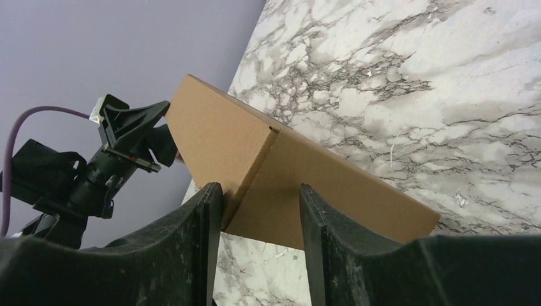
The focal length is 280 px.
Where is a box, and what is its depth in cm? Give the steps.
Location: (243, 152)
Edge pixels: (261, 240), (314, 143)
Size in the image = √((314 - 261)² + (240 - 143)²) = 111 px
Physical size ≈ 5.8 cm
Distance = focal length · physical size / size in the image = 280 · 5.8 / 111 = 14.6 cm
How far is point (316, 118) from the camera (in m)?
0.397
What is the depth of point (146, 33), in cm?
66.7
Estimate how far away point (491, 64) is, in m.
0.234
